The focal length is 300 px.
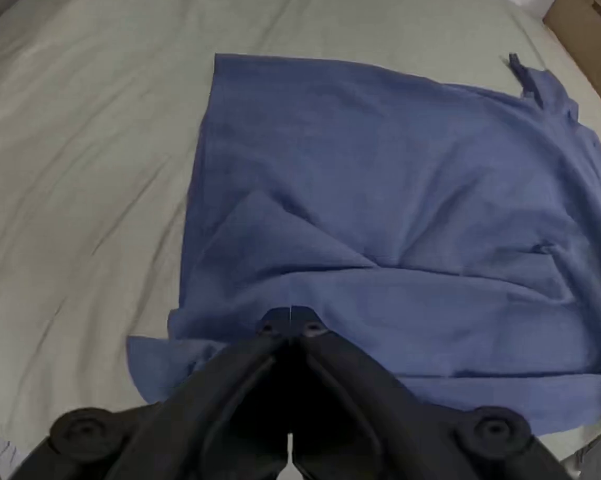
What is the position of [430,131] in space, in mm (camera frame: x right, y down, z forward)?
(126, -100, 255)

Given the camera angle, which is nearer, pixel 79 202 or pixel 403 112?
pixel 79 202

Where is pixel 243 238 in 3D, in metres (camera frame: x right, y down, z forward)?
(-0.036, 0.000, 0.188)

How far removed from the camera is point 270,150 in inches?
8.59

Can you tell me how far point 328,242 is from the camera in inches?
7.58

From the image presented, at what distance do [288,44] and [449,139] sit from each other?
0.196 meters

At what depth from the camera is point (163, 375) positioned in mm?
151

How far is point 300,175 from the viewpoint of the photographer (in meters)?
0.215

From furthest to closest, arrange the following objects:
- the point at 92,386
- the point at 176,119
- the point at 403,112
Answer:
the point at 403,112 → the point at 176,119 → the point at 92,386

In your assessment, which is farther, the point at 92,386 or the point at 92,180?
the point at 92,180

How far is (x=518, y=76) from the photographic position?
1.169 ft

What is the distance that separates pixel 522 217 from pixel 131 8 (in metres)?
0.519

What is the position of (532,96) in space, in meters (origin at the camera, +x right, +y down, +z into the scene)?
(0.359, -0.199, 0.328)

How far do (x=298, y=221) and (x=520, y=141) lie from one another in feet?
0.969

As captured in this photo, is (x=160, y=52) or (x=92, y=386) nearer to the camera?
(x=92, y=386)

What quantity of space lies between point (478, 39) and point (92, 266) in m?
0.617

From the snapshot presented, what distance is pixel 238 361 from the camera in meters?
0.079

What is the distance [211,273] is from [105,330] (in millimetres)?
79

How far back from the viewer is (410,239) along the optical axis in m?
0.217

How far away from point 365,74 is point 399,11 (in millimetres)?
228

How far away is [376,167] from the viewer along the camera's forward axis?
0.760 feet

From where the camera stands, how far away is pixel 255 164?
211 millimetres

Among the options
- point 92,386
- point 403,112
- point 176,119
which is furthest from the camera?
point 403,112
